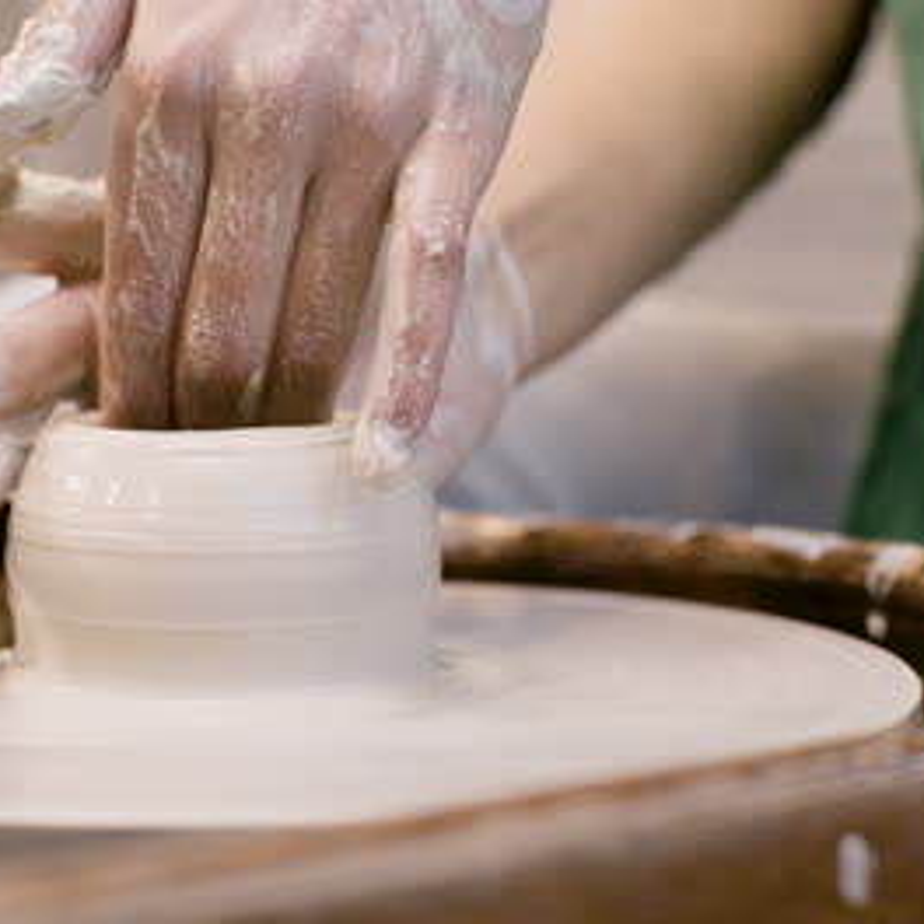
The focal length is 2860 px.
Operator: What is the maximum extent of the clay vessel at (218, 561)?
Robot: About 3.7 inches
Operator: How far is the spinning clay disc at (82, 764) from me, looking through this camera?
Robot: About 22.5 inches
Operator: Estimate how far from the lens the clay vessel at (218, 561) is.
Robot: About 24.4 inches
